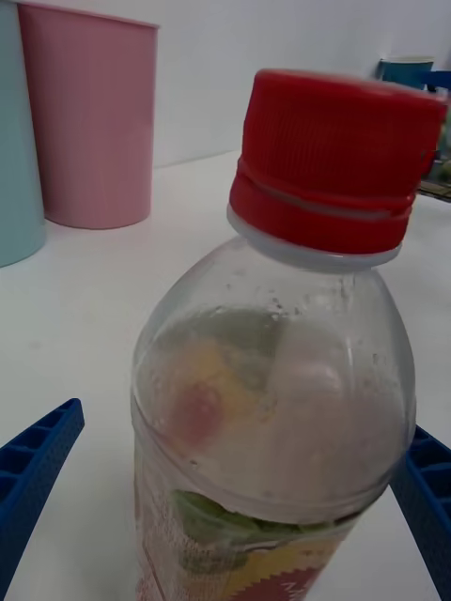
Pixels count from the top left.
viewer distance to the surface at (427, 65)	140.8 cm.
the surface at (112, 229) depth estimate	47.0 cm.
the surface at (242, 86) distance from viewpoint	80.2 cm.
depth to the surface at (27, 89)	33.9 cm.
